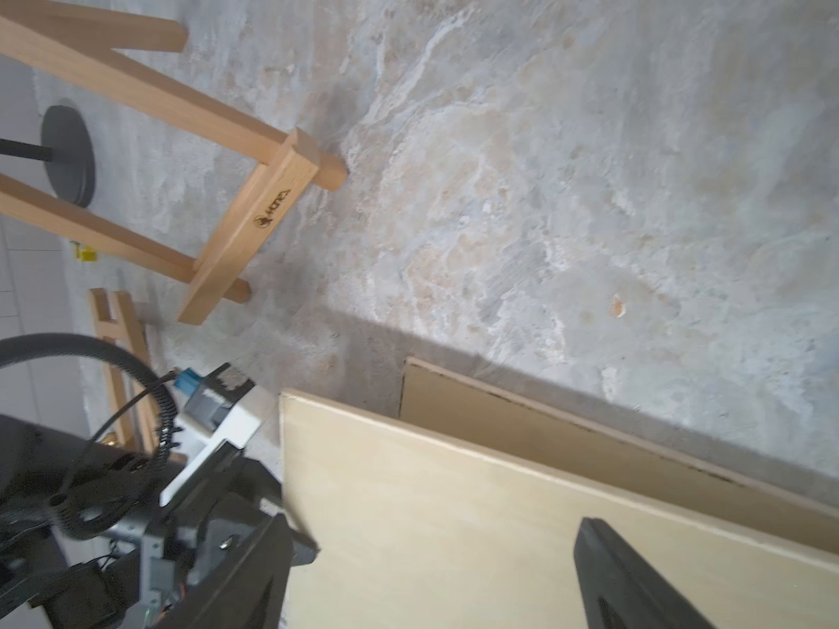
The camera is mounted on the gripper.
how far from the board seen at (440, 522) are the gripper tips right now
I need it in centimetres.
15.1 centimeters
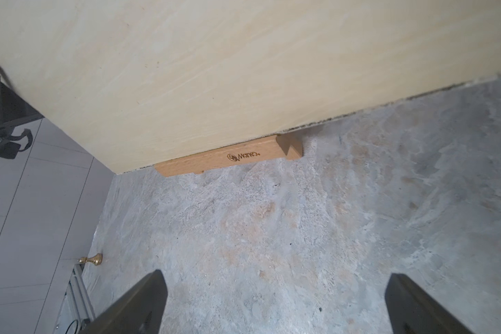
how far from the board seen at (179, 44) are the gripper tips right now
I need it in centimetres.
14.6 centimeters
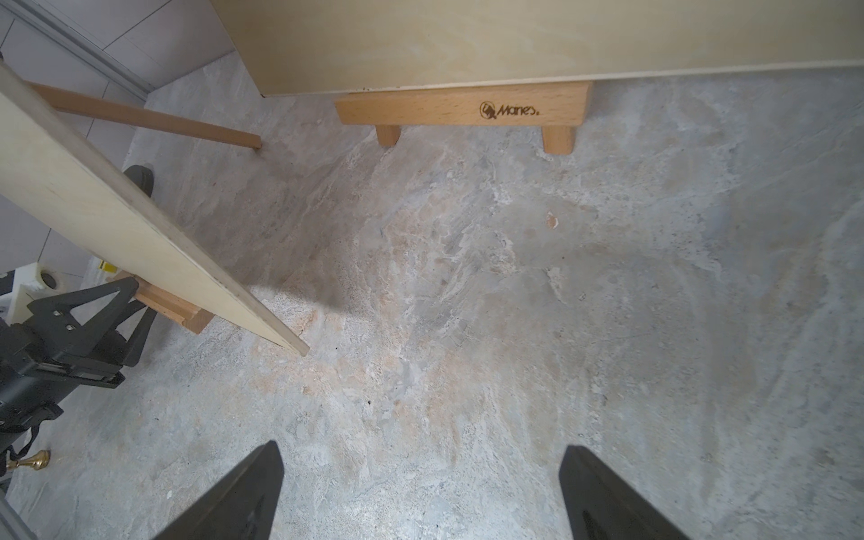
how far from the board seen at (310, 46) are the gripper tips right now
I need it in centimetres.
30.0 centimeters
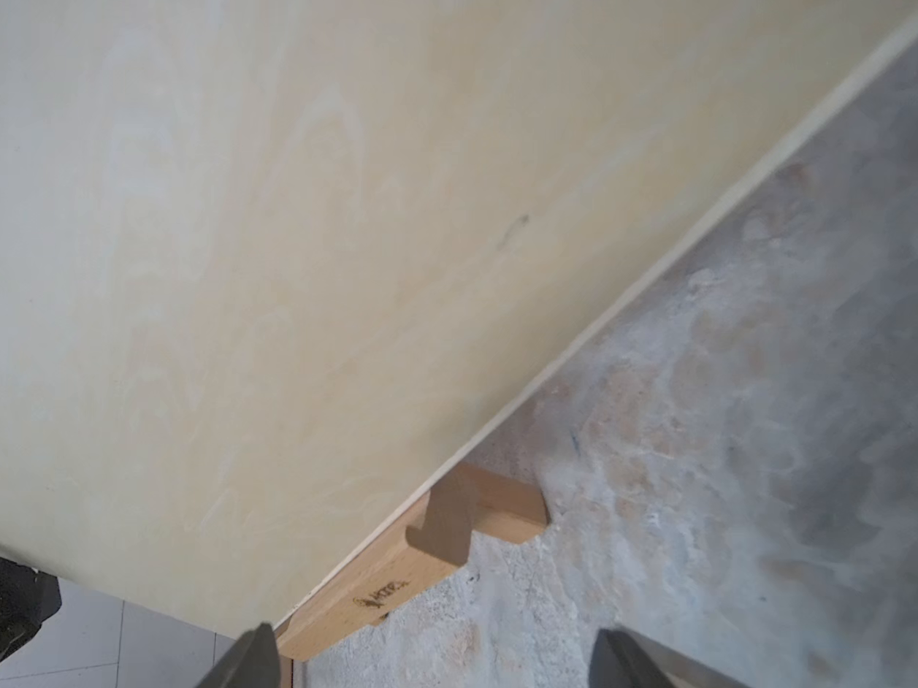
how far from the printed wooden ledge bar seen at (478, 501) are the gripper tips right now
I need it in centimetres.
7.8 centimeters
